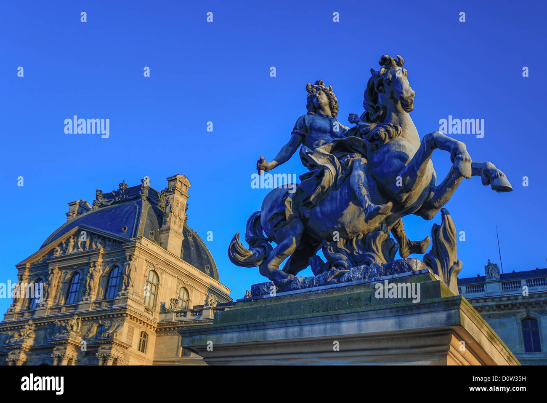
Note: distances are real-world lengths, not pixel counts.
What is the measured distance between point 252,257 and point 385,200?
1.58 m

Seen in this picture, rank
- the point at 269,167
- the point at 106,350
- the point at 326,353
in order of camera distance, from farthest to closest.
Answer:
1. the point at 106,350
2. the point at 269,167
3. the point at 326,353

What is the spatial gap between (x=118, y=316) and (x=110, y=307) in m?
1.37

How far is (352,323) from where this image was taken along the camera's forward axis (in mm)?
4445

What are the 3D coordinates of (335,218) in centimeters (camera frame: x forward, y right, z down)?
(558, 64, 18)

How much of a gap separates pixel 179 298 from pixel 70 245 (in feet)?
37.7

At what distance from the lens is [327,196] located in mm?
5719

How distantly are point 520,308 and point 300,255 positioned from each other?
27.1 metres

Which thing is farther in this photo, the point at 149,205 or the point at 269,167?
the point at 149,205

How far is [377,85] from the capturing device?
232 inches

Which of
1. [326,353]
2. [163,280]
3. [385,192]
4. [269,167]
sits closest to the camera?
[326,353]

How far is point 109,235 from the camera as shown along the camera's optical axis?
47.9 m

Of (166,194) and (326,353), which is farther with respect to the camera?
(166,194)

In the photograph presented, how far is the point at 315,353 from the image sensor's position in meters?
4.66

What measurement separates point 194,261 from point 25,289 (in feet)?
53.1

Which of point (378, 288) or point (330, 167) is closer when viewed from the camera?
point (378, 288)

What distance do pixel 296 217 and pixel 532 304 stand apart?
2744 cm

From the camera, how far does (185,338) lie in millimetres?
5484

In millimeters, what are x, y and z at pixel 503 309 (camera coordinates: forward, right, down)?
(29625, 12636, 5918)

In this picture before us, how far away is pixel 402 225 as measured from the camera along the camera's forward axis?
19.4 feet

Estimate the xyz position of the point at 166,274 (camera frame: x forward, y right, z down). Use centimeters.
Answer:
(4819, -959, 654)

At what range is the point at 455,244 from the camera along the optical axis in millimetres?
5137

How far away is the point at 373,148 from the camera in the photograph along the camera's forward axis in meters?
5.73
